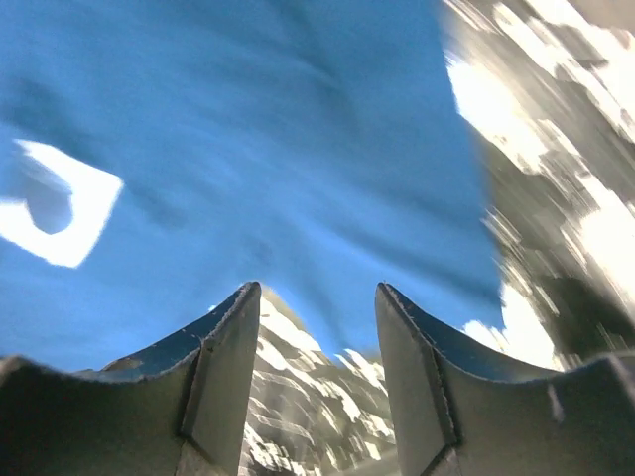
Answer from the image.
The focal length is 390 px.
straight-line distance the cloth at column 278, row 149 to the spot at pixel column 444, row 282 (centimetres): 15.1
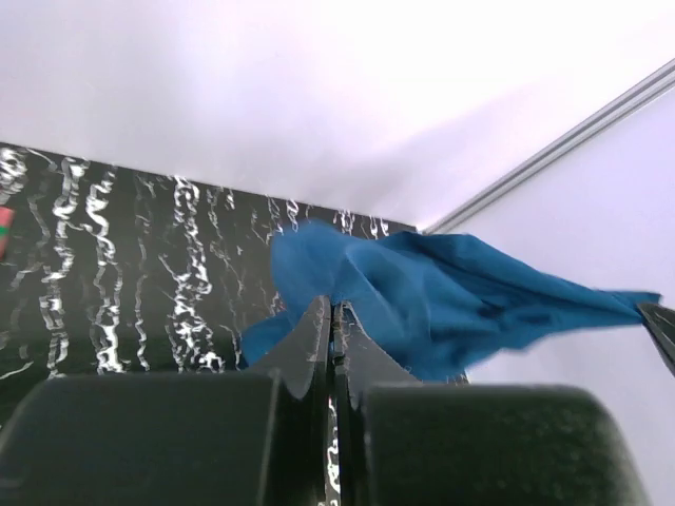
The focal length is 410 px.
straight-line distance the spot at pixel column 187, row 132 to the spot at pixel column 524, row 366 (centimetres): 79.9
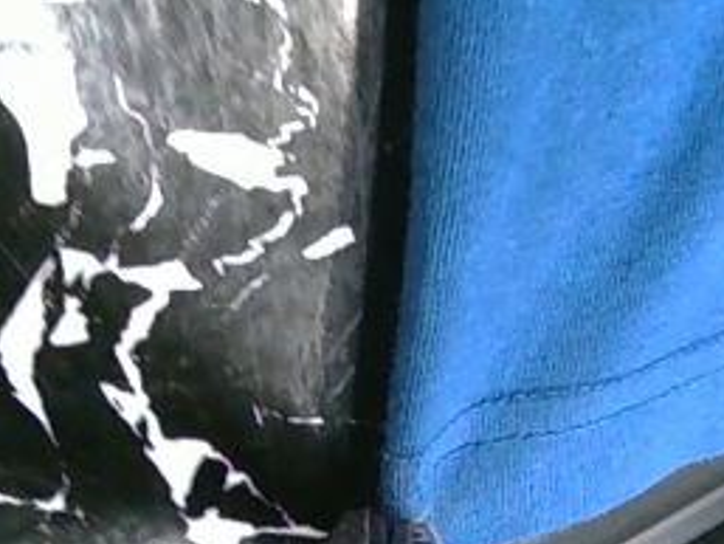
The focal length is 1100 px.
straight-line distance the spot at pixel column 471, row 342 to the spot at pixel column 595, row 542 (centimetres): 6.7
